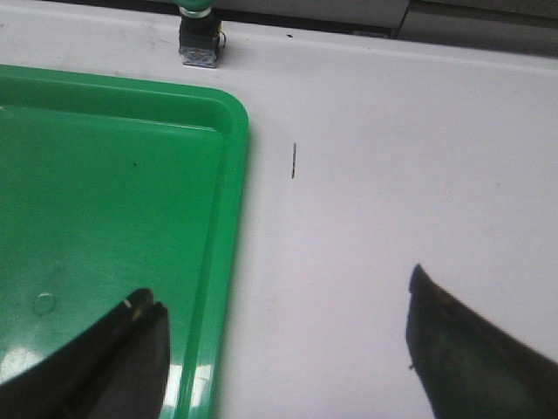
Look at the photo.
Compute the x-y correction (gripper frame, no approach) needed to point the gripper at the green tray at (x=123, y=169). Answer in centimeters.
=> left 13.4 centimeters and down 3.3 centimeters
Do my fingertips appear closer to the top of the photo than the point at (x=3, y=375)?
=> yes
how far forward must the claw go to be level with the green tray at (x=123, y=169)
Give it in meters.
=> 0.251 meters
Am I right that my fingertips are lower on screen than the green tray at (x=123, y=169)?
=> yes
